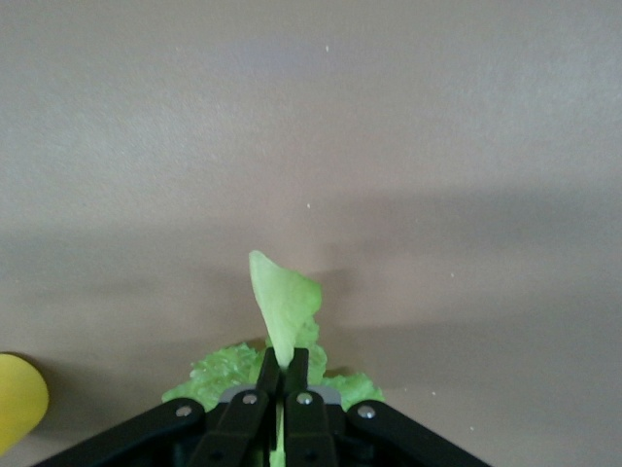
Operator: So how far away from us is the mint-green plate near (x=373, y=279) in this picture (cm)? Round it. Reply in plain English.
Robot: The camera can't see the mint-green plate from here.
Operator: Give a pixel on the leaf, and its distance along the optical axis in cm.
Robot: (x=283, y=308), 17 centimetres
